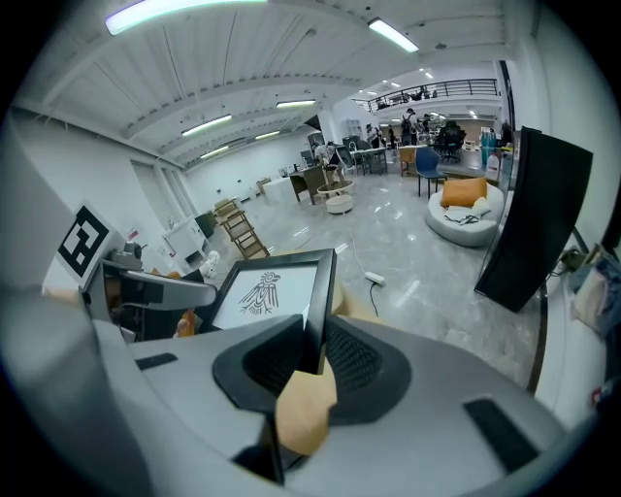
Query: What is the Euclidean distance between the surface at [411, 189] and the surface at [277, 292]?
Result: 10 ft
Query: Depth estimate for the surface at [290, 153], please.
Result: 18 ft, roughly.
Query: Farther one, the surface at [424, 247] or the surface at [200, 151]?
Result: The surface at [200, 151] is further away.
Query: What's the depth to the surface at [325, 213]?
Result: 8 ft from the camera.
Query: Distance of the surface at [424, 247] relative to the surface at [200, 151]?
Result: Looks like 23 ft.
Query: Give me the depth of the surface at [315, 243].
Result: Maybe 6 ft.
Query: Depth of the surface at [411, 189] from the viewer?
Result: I'd say 8 ft.
